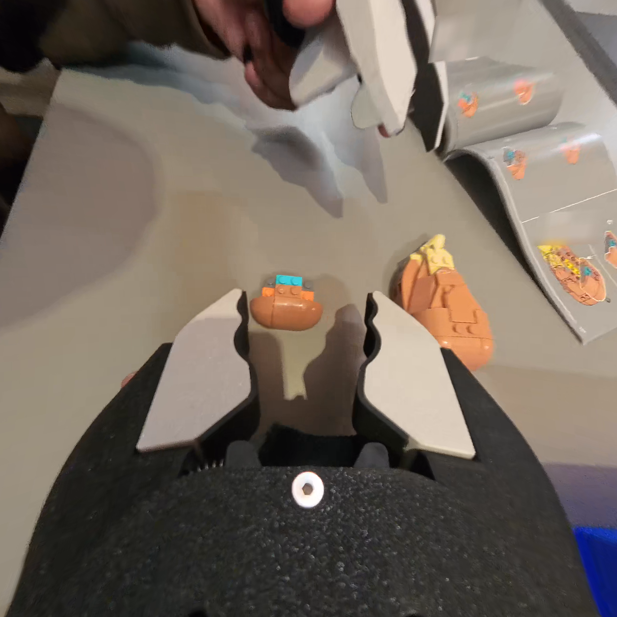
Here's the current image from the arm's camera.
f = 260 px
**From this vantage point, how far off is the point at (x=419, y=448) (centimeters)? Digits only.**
6.2

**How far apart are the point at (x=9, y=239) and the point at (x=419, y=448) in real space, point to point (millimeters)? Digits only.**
253

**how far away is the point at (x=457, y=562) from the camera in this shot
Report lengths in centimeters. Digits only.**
4.2

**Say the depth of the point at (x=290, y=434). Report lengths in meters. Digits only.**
0.144

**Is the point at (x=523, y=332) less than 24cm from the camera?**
yes

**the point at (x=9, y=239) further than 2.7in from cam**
yes

